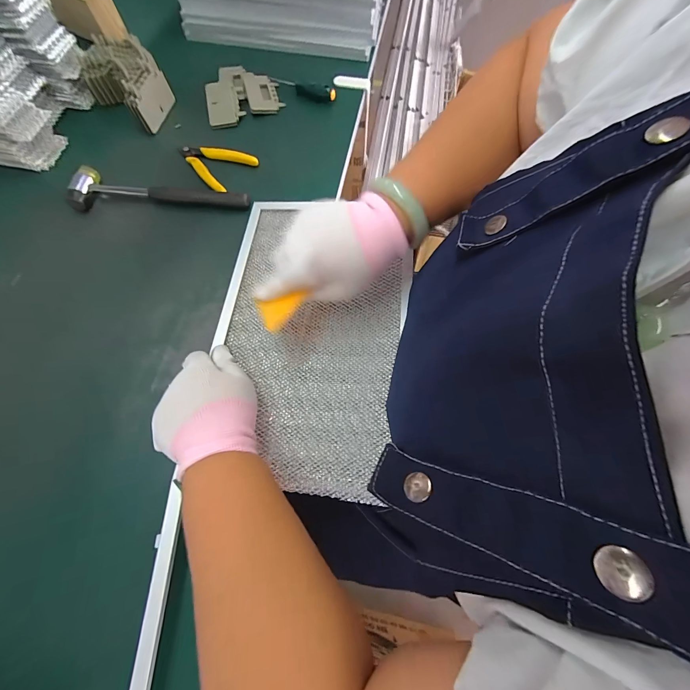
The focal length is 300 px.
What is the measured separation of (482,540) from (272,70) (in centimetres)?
77.0

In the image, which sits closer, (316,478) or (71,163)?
(316,478)

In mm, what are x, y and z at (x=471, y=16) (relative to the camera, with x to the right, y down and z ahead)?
(335, -871, 810)

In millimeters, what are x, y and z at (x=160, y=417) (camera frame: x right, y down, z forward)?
(-169, 67, 277)

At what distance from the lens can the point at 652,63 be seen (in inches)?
6.01

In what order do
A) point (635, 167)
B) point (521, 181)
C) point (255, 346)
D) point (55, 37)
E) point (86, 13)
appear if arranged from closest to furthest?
1. point (635, 167)
2. point (521, 181)
3. point (255, 346)
4. point (55, 37)
5. point (86, 13)

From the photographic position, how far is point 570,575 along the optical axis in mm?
104

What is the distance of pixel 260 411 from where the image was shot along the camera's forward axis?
0.320 meters

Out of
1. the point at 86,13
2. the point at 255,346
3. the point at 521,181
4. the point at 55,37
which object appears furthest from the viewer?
the point at 86,13

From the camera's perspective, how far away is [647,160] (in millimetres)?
142

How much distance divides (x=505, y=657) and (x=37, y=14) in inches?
30.95

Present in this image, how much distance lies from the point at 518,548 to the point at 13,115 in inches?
26.85

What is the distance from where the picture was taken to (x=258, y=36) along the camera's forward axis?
53.9 centimetres

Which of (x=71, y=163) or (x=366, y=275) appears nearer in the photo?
(x=366, y=275)

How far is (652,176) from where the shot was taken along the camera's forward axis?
0.142 m

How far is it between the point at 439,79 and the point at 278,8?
52.0cm

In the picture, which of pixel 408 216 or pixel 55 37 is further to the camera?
pixel 55 37

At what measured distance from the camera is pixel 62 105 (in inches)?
18.82

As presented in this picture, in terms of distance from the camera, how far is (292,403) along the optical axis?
0.330 meters

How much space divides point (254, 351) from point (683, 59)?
357mm

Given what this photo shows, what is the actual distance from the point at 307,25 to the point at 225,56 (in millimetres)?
160

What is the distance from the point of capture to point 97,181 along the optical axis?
1.401 ft

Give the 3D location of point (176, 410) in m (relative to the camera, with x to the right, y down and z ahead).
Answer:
(-0.147, 0.058, 0.263)
